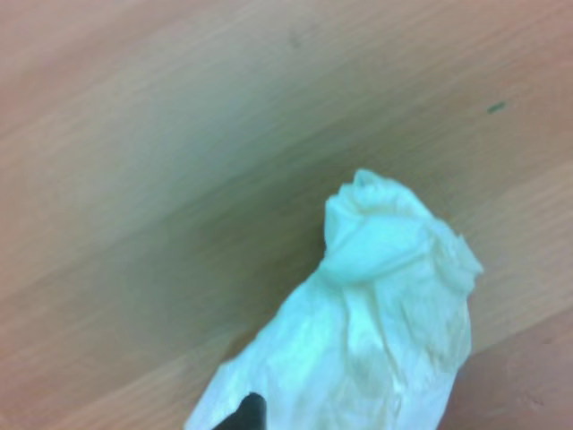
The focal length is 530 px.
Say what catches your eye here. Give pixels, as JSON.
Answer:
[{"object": "tissue", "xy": [377, 331]}]

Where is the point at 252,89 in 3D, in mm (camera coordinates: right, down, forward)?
(-11, -33, 137)

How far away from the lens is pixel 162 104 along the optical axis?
0.446ft

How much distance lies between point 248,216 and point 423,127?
5.2 centimetres

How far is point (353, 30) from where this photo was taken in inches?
5.40

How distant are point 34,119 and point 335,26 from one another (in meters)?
0.08

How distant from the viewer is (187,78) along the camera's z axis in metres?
0.14

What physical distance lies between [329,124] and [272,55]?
0.88 inches

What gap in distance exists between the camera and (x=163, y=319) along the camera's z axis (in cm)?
14.5

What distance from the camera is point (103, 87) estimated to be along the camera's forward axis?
13.5 centimetres

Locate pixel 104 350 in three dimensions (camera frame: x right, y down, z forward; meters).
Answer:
(-0.050, 0.035, 0.143)

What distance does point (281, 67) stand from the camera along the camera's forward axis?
13.7cm

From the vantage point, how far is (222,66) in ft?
0.45

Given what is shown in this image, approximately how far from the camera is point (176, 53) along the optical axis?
135 mm

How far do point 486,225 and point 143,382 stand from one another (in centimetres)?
10.1
